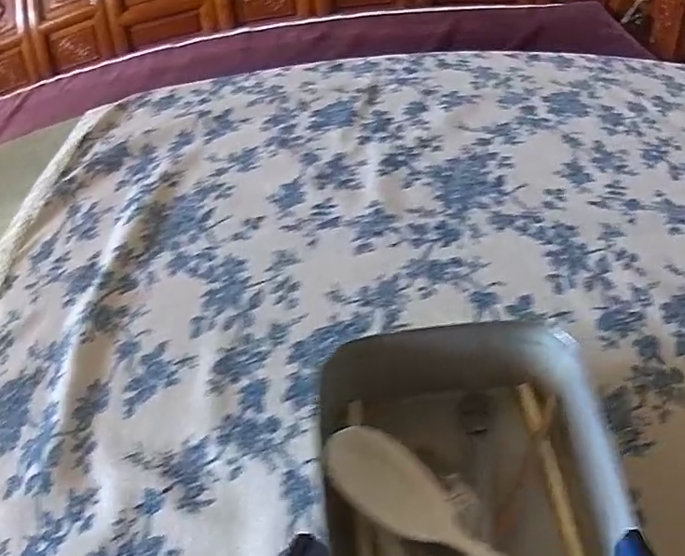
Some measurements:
* **sensor-to-spot at 641,61 distance:** 24.8 in.
* **distance camera to the spot at 240,169:** 19.7 in.
* **the spot at 264,62 camera range:** 39.4 in.
* **true distance the spot at 240,169 to the spot at 39,386:** 9.8 in.
* **depth of the spot at 682,183:** 16.8 in.
* **the spot at 625,13 depth estimate:** 41.9 in.
